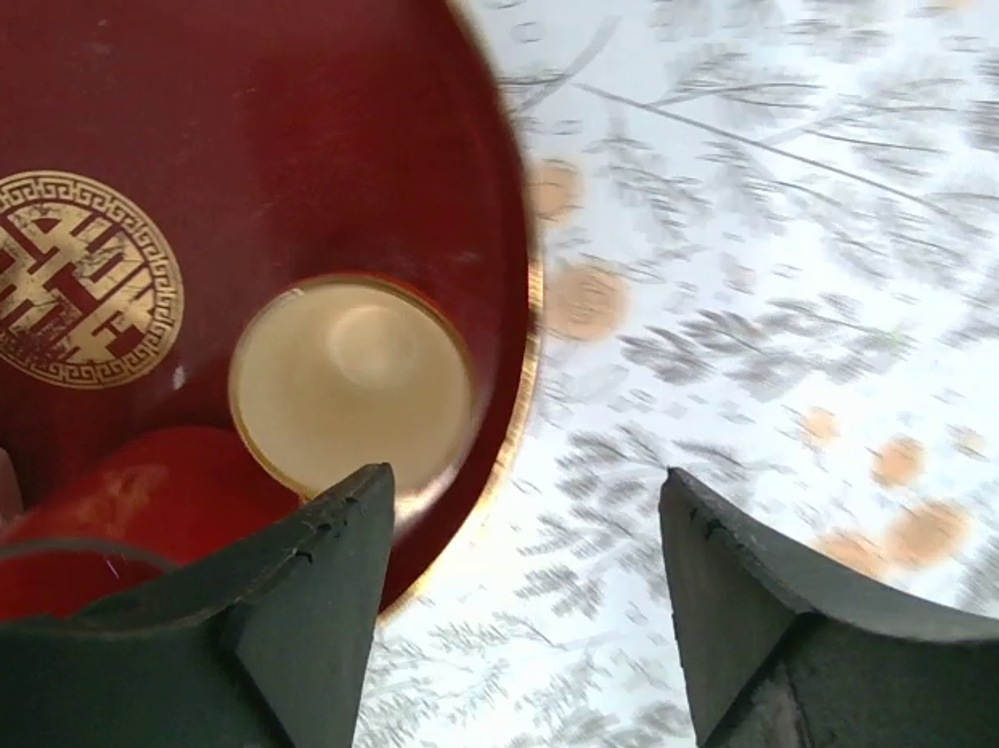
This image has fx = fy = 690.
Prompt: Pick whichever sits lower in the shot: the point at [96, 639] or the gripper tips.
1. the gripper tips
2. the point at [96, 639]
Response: 2

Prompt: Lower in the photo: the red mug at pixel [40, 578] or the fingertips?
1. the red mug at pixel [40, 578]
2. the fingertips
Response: 1

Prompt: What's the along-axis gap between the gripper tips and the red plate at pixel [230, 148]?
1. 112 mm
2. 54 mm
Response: 1

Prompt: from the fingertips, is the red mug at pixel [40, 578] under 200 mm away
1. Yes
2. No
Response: 1

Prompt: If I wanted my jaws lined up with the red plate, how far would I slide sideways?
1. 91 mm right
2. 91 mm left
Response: 2

